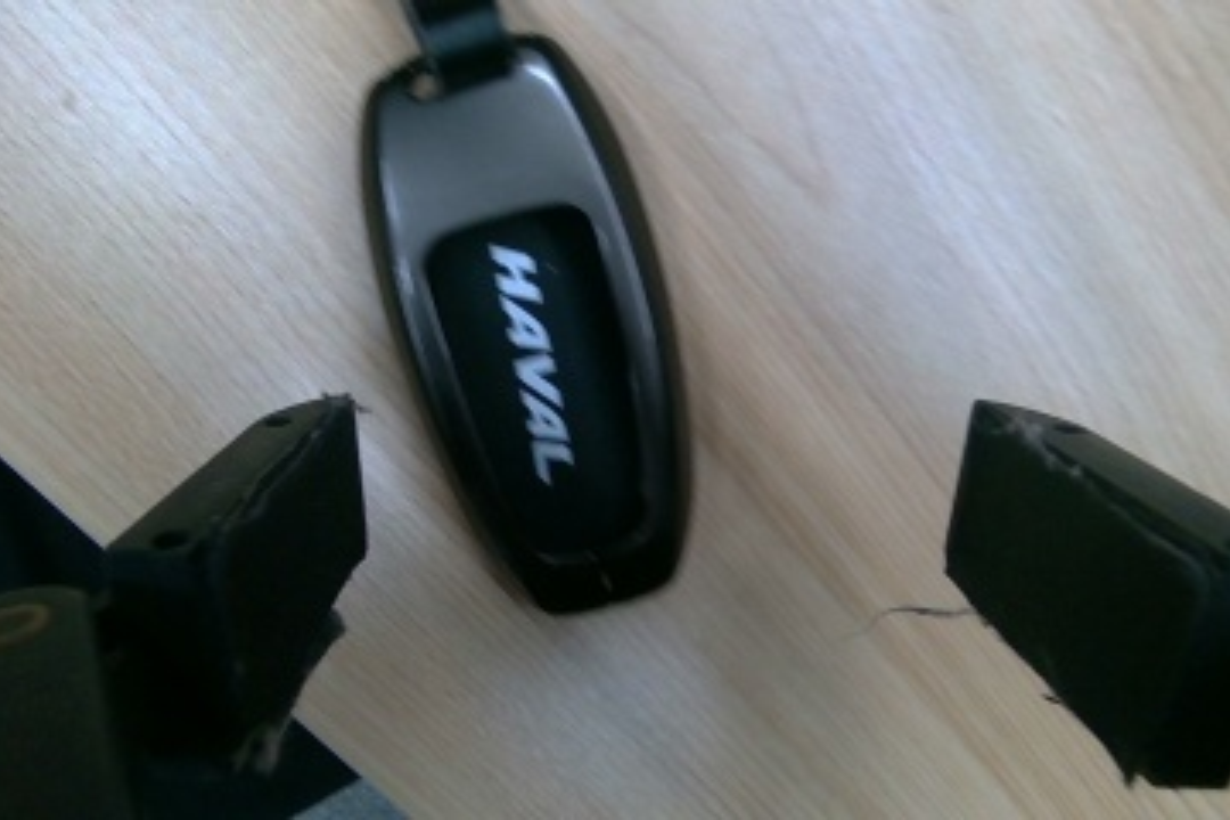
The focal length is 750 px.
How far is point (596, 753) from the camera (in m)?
0.150
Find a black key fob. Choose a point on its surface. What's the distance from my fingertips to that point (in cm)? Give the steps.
Where the fingertips would meet: at (652, 452), depth ≈ 11.2 cm
Black key fob: at (507, 216), depth ≈ 10.8 cm
Ahead = object depth - fingertip depth = 10.8 - 11.2 = -0.4 cm
Right of the fingertips ≈ -2.1 cm
Down from the fingertips ≈ -3.5 cm
Straight-line distance = √(ahead² + right² + down²) = √((-0.4)² + (-2.1)² + (-3.5)²) = 4.1 cm
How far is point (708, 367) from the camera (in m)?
0.133
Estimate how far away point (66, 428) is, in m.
0.127
